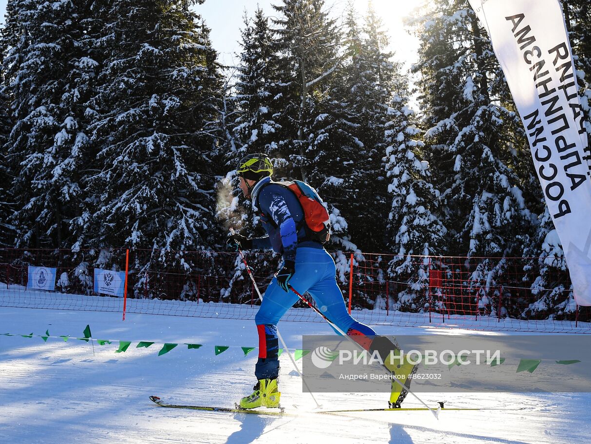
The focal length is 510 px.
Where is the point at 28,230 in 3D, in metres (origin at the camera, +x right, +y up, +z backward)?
(-13.29, -0.43, -25.70)

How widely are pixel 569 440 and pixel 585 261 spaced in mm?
2618

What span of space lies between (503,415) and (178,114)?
757 inches

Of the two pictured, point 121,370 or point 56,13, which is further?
point 56,13

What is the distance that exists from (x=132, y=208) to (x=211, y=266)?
147 inches

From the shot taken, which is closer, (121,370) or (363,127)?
(121,370)

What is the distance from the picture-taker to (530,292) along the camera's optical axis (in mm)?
17658

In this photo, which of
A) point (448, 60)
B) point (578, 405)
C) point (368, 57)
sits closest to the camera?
point (578, 405)

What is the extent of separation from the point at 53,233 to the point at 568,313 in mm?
22867

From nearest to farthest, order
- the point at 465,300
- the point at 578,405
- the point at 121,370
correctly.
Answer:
1. the point at 578,405
2. the point at 121,370
3. the point at 465,300

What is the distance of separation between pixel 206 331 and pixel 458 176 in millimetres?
13656

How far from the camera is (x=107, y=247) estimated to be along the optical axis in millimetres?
20932

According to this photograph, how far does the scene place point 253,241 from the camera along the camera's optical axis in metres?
4.56

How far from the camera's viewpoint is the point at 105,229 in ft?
67.4

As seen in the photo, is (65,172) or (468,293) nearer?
(468,293)

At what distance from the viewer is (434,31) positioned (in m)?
20.6

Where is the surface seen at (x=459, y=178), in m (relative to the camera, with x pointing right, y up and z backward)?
(6.37, 1.69, -19.90)

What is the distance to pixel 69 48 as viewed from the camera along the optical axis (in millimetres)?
24726

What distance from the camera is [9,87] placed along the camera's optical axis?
87.2 feet

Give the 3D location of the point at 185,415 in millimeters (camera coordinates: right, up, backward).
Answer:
(-813, -1429, -3810)

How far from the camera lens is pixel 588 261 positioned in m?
5.30

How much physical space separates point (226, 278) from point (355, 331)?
1599 centimetres

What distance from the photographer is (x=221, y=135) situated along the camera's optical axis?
938 inches
